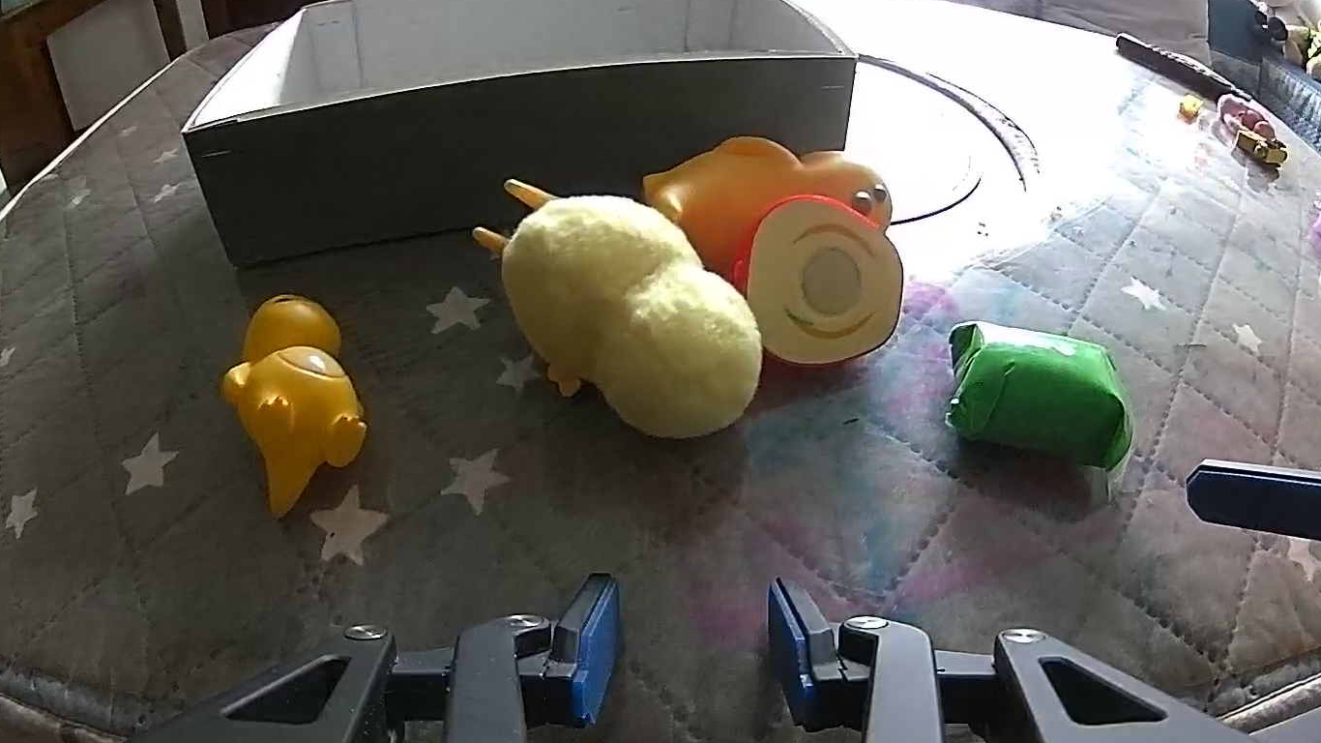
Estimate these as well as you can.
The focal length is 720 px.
If the pale yellow plush chick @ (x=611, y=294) tows the green packet @ (x=1030, y=390) behind it, which way is the pair heading in the image, left or right?
left
Looking at a see-through print of this image from the printed side, is the yellow plastic duck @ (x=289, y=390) to the left or right of the green packet @ (x=1030, y=390)?
left
Which side, right or left, should the arm veer to deliberately nudge the yellow plastic duck?
left
Pushed sideways the short way to the frame's border, which border does the grey star-patterned table cover @ (x=106, y=569) hit, right or left?
left
